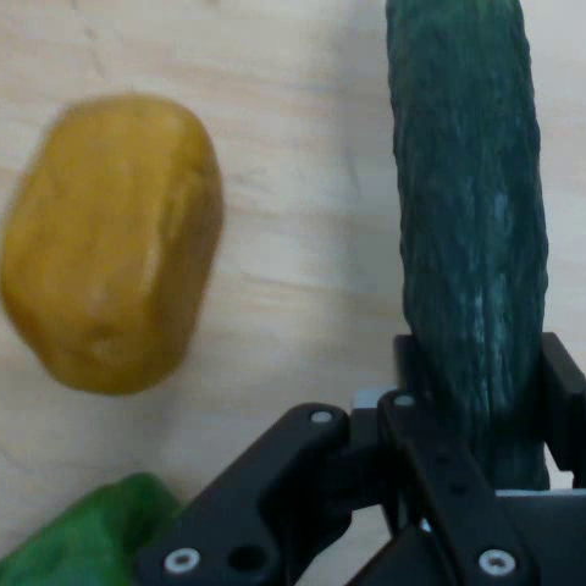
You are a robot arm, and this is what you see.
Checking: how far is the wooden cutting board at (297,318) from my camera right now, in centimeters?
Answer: around 23.2 centimeters
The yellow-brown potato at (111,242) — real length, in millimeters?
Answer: around 84 millimeters
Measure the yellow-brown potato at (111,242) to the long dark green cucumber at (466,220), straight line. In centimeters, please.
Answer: around 9.5 centimeters
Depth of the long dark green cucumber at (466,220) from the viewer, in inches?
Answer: around 6.7 inches
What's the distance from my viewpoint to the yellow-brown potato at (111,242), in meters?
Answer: around 0.197 meters
